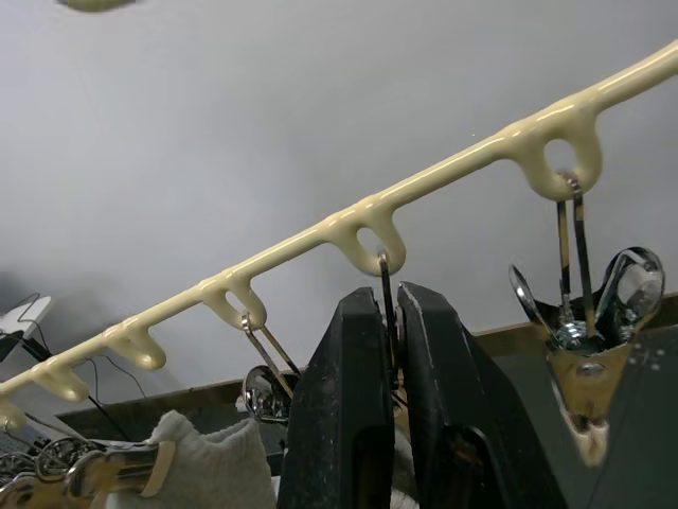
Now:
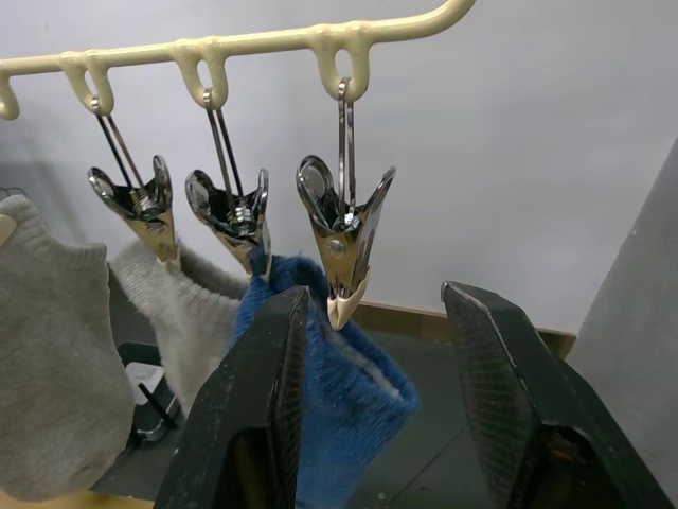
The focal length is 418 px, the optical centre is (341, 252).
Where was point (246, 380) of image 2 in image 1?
on the gripper
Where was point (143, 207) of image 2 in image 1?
moved
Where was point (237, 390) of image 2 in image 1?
on the gripper
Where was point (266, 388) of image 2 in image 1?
on the gripper
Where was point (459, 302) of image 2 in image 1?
on the gripper
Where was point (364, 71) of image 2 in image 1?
moved
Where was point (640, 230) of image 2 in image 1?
out of view
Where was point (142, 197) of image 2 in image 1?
moved
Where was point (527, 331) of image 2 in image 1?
on the gripper
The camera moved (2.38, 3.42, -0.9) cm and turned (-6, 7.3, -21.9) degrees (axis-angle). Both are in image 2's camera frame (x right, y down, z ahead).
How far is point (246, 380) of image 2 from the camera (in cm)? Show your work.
In image 1: it moves with the camera, so can't triangulate
Depth by eye ≈ 6.8 cm
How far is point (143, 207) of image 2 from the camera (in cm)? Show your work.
In image 1: it moved, so can't triangulate
Depth by eye ≈ 20.8 cm
